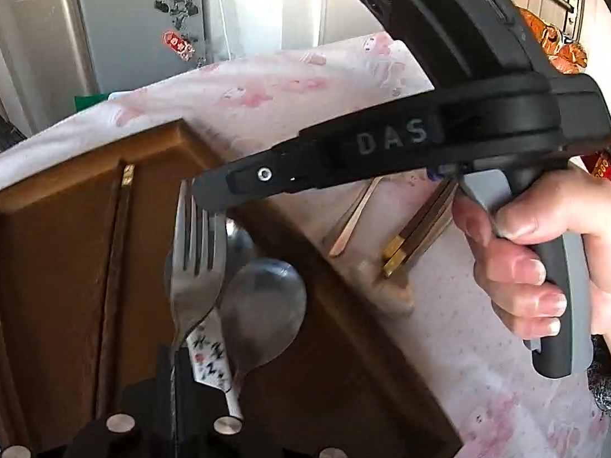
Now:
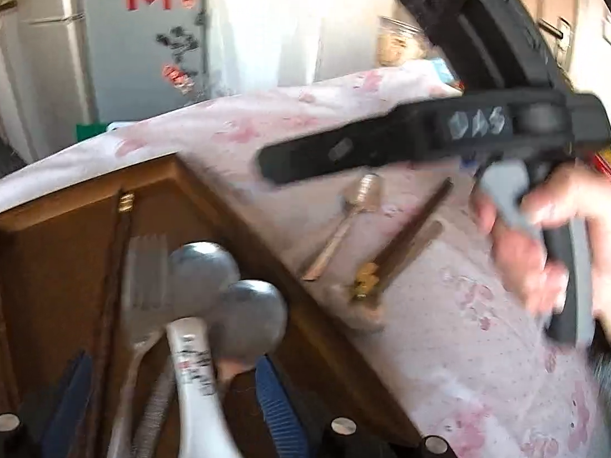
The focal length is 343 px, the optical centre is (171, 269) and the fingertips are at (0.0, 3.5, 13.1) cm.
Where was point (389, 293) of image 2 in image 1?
[416, 271]
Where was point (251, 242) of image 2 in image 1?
[268, 214]
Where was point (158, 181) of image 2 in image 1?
[163, 150]
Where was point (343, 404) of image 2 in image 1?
[373, 395]
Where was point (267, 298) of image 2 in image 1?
[285, 281]
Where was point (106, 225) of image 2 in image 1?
[107, 201]
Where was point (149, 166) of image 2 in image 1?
[152, 134]
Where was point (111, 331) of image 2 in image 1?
[116, 320]
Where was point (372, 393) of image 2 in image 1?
[403, 382]
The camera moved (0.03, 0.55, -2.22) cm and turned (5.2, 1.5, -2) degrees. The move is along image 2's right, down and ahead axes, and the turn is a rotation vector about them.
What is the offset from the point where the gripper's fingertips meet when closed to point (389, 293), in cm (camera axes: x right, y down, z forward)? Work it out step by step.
Same point in image 1: (416, 271)
Lens distortion: too large to triangulate
Depth by eye ≈ 20.4 cm
Right of the camera ≈ 15.2 cm
Down from the camera ≈ 1.7 cm
Offset = (right, down, depth) - fingertips = (15.2, 1.7, 20.4) - (0.0, 3.5, 13.1) = (15.2, -1.8, 7.3) cm
Is that point where the fingertips would close? no
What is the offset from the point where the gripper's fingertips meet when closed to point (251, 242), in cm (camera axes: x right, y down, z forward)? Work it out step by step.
Same point in image 1: (268, 214)
Lens distortion: small
Corrected for the turn = (268, 214) rotated by (-5.2, -1.5, 2) degrees = (259, 249)
Shift in x = 259 - 251 = 8 px, too small to triangulate
Depth by eye ≈ 20.8 cm
Right of the camera = (x - centre x) · depth / focal length = (251 - 171) · 20.8 / 343 = 4.9 cm
Down from the camera = (y - centre y) · depth / focal length = (242 - 269) · 20.8 / 343 = -1.6 cm
Offset = (right, down, depth) - fingertips = (4.9, -1.6, 20.8) - (0.0, 3.5, 13.1) = (4.9, -5.1, 7.7) cm
Is that point where the fingertips would close? no
